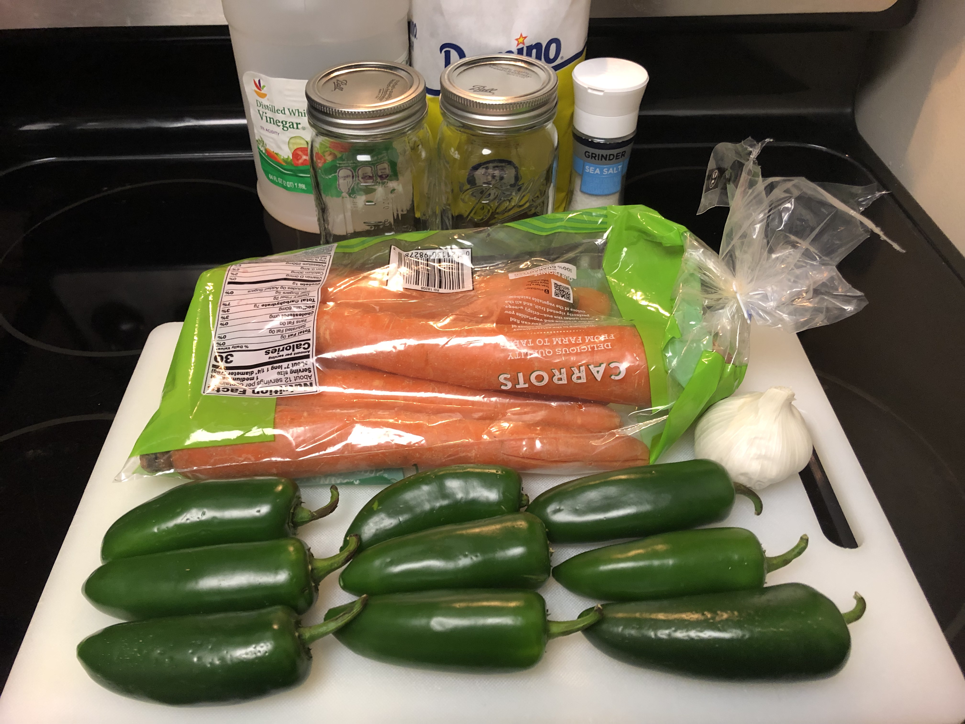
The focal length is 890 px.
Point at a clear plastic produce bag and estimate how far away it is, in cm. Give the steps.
Pixel: (497, 338)
Edges: (144, 431), (873, 228)
Size in pixels = sqrt((873 - 144)^2 + (431 - 228)^2) = 757 px
Actual size: about 45.7 cm
Depth = focal length * actual size / size in pixels = 890 * 45.7 / 757 = 53.7 cm
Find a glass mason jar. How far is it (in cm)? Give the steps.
Pixel: (371, 151)
Edges: (365, 62), (376, 234)
Size in pixels = sqrt((376 - 365)^2 + (234 - 62)^2) = 172 px
Actual size: about 11.3 cm
Depth = focal length * actual size / size in pixels = 890 * 11.3 / 172 = 58.5 cm
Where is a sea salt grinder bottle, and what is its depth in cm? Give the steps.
Pixel: (604, 129)
Edges: (592, 206), (614, 58)
Size in pixels = sqrt((614 - 592)^2 + (206 - 58)^2) = 150 px
Actual size: about 10.2 cm
Depth = focal length * actual size / size in pixels = 890 * 10.2 / 150 = 60.5 cm
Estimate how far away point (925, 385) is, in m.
0.599
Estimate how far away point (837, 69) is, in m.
0.745
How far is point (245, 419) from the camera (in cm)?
51.2
